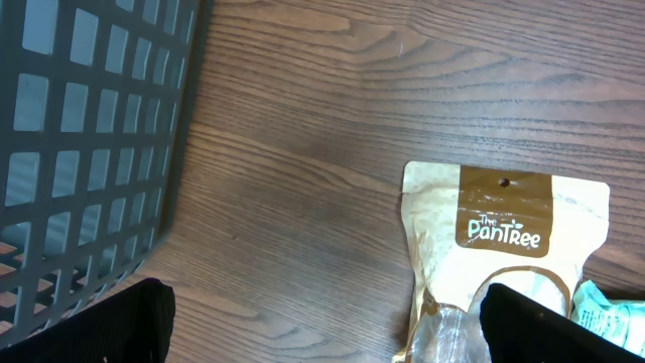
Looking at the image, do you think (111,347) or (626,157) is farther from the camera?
(626,157)

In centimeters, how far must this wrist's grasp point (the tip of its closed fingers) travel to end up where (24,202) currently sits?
15.9

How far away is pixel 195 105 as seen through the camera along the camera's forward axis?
1.027 ft

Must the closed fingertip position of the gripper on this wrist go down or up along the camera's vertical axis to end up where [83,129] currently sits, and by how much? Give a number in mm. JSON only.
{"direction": "up", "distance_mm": 63}

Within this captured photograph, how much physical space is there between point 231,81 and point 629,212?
0.348 m

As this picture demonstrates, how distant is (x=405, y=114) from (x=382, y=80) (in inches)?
1.38

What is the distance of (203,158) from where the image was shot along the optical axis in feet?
1.042

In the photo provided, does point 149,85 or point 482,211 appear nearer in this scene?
point 149,85

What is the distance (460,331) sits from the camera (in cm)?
25.0

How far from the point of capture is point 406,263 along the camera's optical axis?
0.951 feet

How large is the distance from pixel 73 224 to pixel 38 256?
0.024 metres

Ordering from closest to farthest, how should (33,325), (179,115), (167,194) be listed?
(33,325)
(179,115)
(167,194)

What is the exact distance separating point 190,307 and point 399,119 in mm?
280

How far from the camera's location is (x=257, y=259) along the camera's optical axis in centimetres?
31.8

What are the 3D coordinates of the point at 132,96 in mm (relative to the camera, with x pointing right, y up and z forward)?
(-125, 56, 211)

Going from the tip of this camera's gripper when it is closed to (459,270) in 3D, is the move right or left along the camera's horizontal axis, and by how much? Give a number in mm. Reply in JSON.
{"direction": "right", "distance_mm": 104}

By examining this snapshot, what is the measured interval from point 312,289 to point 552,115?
251mm

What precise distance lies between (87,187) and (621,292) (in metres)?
0.394

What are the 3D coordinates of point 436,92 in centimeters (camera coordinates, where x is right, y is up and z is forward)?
(9.3, 7.5, 27.0)

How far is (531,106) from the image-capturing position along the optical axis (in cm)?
25.7

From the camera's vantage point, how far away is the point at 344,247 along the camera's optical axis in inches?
11.80

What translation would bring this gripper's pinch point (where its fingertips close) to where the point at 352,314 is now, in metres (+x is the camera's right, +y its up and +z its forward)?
(0.027, -0.089, 0.210)

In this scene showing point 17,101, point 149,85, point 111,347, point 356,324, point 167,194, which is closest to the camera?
point 111,347

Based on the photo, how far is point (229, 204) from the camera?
1.041 ft

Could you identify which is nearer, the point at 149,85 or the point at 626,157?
the point at 149,85

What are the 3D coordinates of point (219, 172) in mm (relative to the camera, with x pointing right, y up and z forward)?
(-101, 9, 316)

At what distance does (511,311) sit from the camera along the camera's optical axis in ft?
0.267
